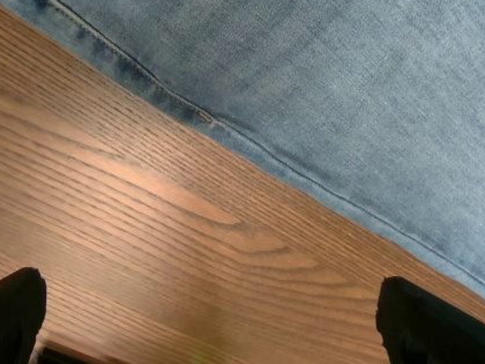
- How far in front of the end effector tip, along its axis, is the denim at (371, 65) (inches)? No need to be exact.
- Around 5 inches
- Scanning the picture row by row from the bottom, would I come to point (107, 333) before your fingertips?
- Yes
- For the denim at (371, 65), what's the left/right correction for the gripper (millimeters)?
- Right by 83 millimeters
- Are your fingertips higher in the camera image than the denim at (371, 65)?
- No
